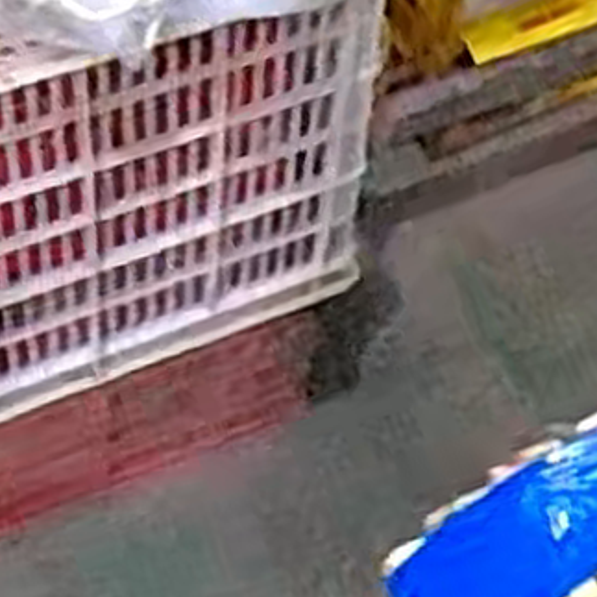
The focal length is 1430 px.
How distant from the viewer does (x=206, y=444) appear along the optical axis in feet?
5.443

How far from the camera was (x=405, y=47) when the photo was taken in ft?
6.660

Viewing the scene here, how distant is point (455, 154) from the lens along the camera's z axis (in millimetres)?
2067

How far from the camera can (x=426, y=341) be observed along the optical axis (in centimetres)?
185.5

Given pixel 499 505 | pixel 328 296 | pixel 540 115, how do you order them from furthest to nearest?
pixel 540 115, pixel 328 296, pixel 499 505

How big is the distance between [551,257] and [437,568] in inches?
39.37

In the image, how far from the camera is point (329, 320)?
157.0 centimetres

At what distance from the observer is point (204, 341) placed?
4.738ft

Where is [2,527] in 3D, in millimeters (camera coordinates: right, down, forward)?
(-311, 241, 1517)

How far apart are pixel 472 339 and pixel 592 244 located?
7.40 inches

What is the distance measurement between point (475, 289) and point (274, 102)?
687 mm

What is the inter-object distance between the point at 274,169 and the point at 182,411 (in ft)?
1.129

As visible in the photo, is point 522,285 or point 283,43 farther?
point 522,285

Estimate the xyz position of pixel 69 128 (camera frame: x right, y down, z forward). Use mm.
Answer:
(-177, -131, 1093)

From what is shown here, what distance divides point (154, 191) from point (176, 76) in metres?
0.129

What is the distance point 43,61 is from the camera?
40.07 inches

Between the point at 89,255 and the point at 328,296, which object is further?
the point at 328,296

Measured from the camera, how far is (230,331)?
1.459 metres

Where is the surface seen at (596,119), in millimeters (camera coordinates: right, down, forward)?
(463, -282, 2289)

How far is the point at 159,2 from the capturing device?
3.284 feet

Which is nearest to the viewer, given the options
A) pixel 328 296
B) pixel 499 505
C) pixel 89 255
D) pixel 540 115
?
pixel 499 505

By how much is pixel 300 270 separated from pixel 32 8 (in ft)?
1.662

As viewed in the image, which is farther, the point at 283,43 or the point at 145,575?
the point at 145,575
